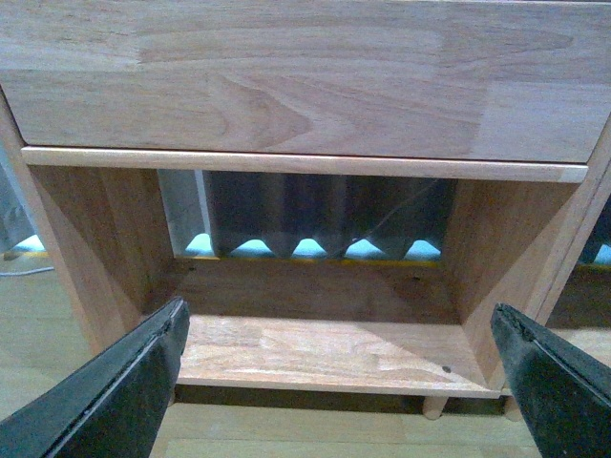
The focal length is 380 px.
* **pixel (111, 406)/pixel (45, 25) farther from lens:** pixel (45, 25)
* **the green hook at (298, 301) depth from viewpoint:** not in view
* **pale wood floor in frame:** yes
